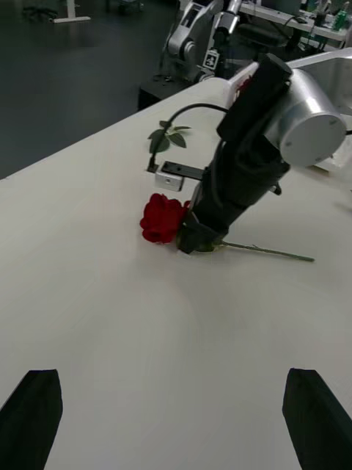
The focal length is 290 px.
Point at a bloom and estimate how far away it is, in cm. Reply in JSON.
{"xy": [163, 217], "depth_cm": 44.3}
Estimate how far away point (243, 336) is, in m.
0.396
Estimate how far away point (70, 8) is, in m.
3.804
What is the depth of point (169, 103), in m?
0.852
